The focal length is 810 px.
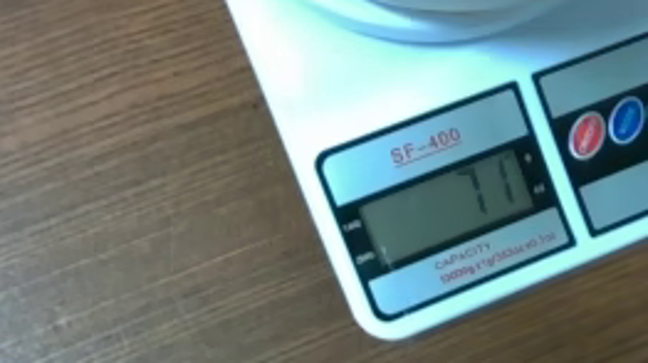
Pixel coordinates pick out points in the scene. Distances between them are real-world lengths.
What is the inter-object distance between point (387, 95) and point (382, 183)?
0.089 ft

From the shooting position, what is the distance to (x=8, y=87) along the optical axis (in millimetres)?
281

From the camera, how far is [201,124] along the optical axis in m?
0.275

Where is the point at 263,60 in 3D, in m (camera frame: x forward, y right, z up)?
(0.254, -0.017, 0.036)

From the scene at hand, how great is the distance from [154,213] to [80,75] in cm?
5.0

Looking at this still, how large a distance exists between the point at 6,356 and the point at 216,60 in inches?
4.45

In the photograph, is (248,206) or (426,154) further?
(248,206)

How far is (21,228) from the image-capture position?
273 millimetres

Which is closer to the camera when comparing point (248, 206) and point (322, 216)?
point (322, 216)

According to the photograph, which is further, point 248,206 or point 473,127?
point 248,206

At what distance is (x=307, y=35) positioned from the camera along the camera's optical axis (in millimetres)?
254

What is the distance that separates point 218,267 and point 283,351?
34 millimetres

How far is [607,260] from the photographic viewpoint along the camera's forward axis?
0.855 ft

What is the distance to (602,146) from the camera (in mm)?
248

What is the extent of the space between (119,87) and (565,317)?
6.40 inches

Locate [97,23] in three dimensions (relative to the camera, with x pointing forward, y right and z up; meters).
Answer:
(0.283, -0.070, 0.050)

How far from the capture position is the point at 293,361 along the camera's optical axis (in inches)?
10.28

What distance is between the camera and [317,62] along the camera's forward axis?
9.96 inches

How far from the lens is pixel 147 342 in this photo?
0.264m

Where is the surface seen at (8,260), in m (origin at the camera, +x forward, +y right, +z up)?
(0.271, -0.095, -0.025)

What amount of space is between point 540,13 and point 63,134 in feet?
0.508
